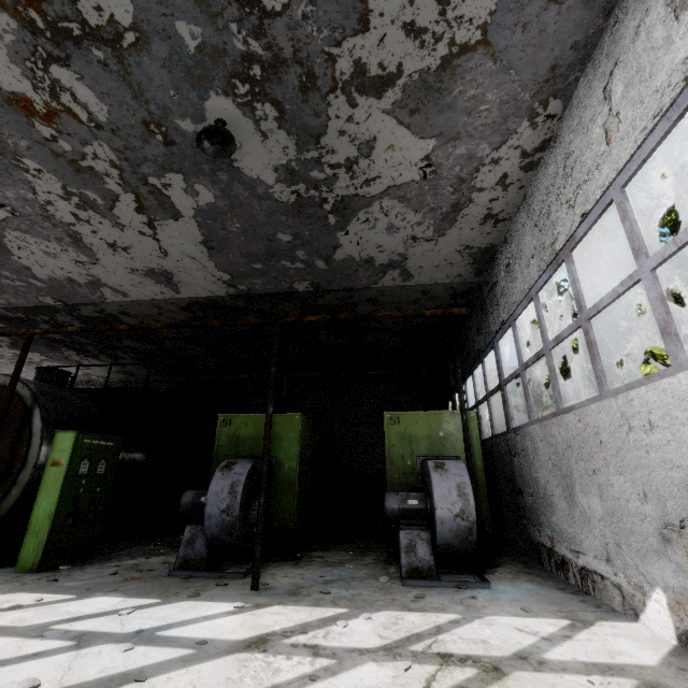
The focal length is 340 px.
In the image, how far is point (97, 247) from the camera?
8578 millimetres

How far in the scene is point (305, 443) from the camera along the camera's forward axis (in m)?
8.38

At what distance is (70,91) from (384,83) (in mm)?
4627

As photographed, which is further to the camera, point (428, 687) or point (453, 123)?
point (453, 123)

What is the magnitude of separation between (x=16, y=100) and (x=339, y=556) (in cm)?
987

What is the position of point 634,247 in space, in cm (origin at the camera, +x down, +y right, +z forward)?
(-113, 340, 403)

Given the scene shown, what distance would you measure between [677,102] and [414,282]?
6.77 metres

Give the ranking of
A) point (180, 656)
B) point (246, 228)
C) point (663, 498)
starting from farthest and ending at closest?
point (246, 228) → point (663, 498) → point (180, 656)

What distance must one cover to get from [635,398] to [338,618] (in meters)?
4.44

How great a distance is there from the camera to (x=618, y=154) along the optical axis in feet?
13.7

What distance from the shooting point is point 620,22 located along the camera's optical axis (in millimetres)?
4059

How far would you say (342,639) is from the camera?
368 centimetres

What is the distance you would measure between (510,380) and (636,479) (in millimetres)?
4198

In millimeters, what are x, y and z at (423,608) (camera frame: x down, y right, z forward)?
(3487, 1040, 4527)

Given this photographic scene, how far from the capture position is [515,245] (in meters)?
7.45

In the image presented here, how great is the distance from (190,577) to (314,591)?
2273 millimetres

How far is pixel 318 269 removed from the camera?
9414 mm

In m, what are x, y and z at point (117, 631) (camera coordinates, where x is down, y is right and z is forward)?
(3.20, -2.52, 3.82)

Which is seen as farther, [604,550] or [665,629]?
[604,550]

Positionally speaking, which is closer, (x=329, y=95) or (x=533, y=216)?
(x=329, y=95)

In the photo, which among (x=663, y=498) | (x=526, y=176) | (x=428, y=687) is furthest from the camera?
(x=526, y=176)

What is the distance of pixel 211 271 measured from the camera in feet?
31.3

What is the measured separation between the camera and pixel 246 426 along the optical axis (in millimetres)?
8094
